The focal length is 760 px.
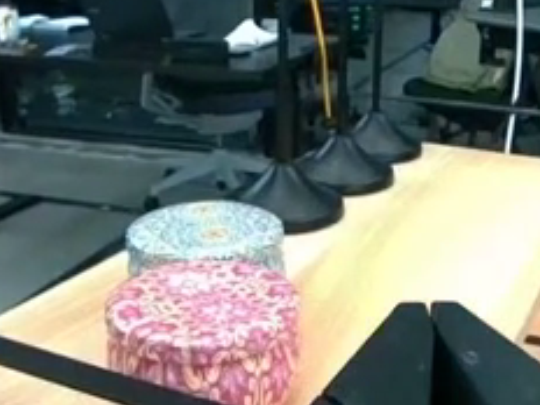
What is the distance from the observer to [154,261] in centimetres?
28.5

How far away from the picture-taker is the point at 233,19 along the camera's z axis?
7.963 ft

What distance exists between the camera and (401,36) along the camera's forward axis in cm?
352.4

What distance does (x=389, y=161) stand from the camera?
21.11 inches

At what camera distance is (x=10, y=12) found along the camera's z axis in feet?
8.073

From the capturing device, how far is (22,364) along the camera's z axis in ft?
0.782

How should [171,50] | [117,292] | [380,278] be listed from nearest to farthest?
1. [117,292]
2. [380,278]
3. [171,50]

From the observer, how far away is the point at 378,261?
37.9cm

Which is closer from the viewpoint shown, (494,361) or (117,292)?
(494,361)

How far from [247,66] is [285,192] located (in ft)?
5.850

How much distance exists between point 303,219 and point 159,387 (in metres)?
0.204

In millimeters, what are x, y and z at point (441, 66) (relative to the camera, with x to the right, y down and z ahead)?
(572, -453, 2462)

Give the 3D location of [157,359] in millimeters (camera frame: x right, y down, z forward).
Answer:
(-32, 46, 225)

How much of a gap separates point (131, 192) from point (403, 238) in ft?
9.997

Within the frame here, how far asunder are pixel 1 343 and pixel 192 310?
0.063 metres

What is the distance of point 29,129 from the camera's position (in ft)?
13.139

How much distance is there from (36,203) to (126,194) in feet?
1.208

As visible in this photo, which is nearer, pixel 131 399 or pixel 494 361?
pixel 494 361

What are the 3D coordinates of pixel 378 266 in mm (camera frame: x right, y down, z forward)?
(55, 32, 373)

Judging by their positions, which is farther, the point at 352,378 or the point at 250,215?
the point at 250,215

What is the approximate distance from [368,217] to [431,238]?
44 millimetres

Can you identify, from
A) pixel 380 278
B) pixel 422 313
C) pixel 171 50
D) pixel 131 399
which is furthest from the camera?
pixel 171 50

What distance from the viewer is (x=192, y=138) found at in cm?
378.4
